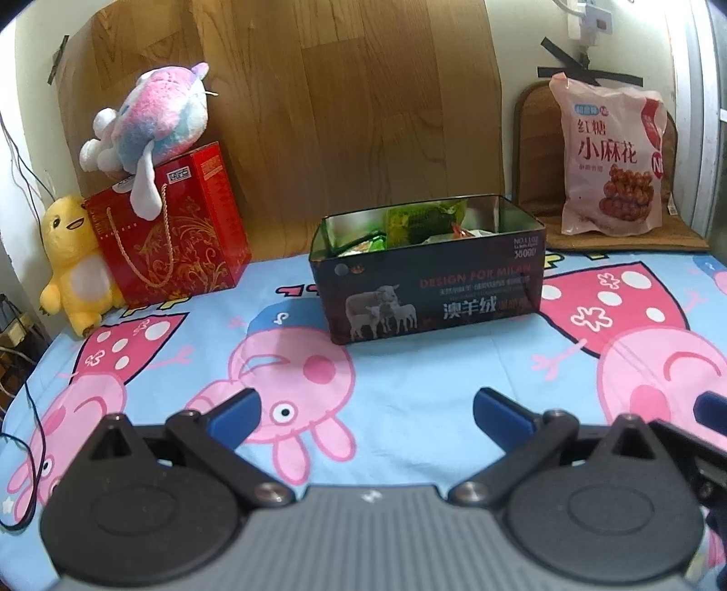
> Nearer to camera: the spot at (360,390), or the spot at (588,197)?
the spot at (360,390)
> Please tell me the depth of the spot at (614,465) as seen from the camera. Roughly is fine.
about 57 mm
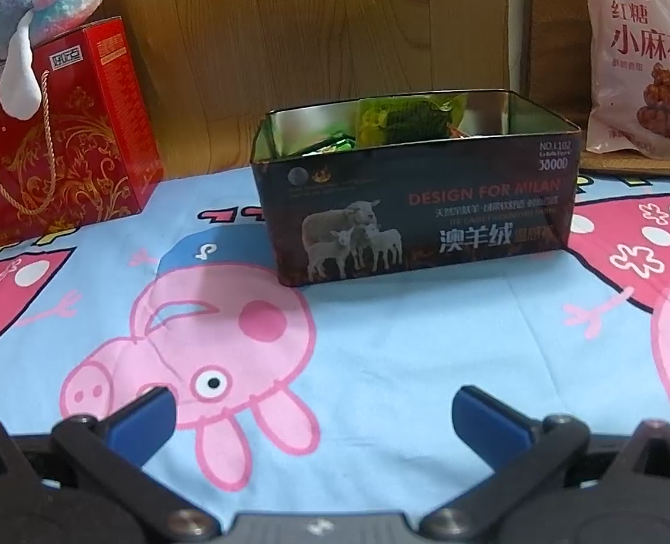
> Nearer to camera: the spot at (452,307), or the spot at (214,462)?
the spot at (214,462)
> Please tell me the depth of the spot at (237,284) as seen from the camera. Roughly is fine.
about 292 mm
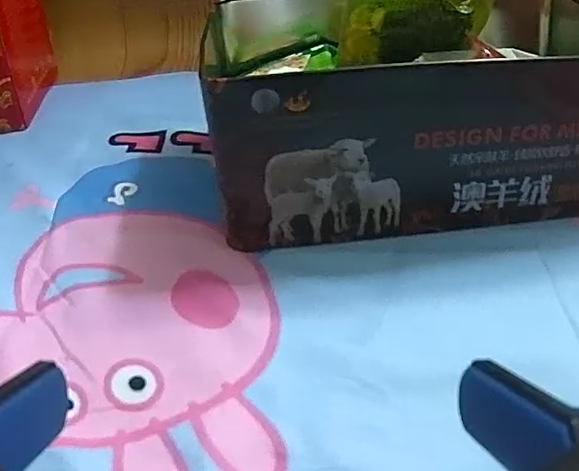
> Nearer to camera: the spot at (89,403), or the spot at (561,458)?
the spot at (561,458)
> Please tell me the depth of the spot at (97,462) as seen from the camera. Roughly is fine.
about 205 mm
